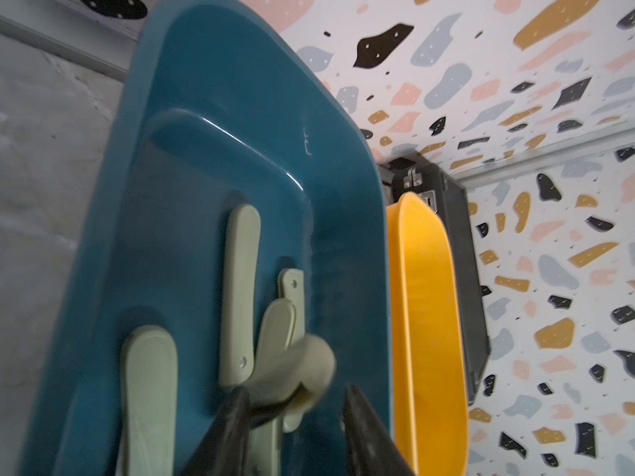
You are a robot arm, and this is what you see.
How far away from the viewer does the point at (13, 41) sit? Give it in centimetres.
10.0cm
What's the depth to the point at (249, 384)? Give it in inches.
5.0in
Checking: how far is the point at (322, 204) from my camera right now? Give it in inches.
8.2in
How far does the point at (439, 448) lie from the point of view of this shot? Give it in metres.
0.266m
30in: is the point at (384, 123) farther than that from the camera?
No
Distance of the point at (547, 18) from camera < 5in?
No
